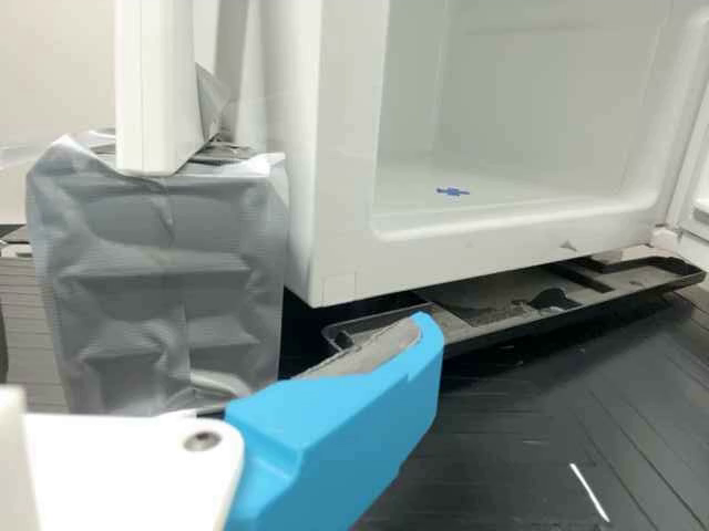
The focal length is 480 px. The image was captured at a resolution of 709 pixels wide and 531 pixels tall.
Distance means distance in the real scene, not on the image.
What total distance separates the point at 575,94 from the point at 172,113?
14.84 inches

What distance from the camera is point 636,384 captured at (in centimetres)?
26.8

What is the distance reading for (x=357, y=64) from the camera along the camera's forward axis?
0.214 meters

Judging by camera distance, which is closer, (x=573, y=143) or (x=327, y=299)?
(x=327, y=299)

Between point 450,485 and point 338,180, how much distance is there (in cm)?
14.0

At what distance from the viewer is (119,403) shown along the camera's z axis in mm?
215

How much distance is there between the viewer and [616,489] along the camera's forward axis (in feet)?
0.648

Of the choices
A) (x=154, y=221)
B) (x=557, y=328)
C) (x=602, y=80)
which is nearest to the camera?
(x=154, y=221)

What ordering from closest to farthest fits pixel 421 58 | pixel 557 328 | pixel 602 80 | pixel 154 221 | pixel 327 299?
pixel 154 221, pixel 327 299, pixel 557 328, pixel 602 80, pixel 421 58

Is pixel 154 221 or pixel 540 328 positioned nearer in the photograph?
pixel 154 221

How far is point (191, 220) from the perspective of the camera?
7.73 inches

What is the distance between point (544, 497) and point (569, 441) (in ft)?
0.132

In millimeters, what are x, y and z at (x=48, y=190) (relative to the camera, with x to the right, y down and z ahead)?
(-113, -27, 178)

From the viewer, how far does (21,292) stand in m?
0.346

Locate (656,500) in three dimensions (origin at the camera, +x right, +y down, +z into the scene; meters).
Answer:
(0.118, 0.093, 0.193)

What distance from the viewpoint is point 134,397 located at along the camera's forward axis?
0.216 metres

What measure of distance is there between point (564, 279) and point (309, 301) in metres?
0.216

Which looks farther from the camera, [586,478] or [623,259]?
[623,259]

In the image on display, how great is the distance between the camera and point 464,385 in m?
0.259

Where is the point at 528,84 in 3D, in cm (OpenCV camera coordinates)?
(16.6, -17.7, 47.5)

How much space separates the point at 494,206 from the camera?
338mm

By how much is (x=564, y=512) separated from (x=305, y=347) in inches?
5.85

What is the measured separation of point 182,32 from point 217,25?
0.403 ft
